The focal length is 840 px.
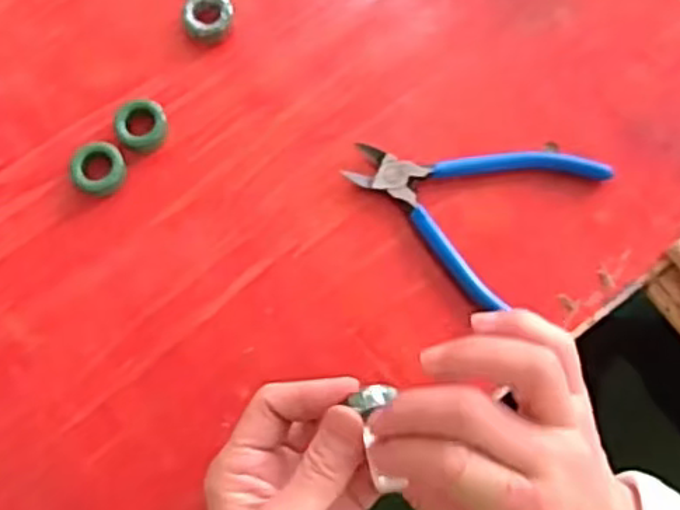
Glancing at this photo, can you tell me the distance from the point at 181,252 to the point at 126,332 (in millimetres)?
55

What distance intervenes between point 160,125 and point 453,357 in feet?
0.853

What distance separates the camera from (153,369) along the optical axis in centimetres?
47.5

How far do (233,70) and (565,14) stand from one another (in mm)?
213

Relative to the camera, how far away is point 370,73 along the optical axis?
51.2 centimetres

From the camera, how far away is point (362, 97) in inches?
20.03

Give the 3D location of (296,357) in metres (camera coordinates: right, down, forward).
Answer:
(-0.025, 0.059, 0.479)

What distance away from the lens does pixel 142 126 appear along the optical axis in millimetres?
505

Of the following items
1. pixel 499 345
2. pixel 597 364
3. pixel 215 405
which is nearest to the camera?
pixel 499 345

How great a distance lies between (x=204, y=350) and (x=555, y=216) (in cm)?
22.0

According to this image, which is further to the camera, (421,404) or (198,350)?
(198,350)

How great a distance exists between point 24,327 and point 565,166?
1.079ft

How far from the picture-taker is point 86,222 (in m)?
0.495

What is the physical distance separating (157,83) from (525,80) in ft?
0.749

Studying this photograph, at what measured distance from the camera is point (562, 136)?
507 mm

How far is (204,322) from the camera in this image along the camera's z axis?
48.2 centimetres

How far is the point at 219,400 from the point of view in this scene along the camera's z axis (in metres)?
0.474

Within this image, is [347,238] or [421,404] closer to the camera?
[421,404]

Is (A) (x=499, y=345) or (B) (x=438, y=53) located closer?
(A) (x=499, y=345)

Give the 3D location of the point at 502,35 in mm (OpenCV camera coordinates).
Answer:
(102, -138, 525)

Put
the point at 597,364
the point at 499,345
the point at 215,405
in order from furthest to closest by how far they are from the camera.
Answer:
the point at 597,364 → the point at 215,405 → the point at 499,345

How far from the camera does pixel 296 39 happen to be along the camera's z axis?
523mm

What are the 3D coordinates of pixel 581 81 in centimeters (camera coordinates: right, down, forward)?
(15.0, -10.8, 52.0)
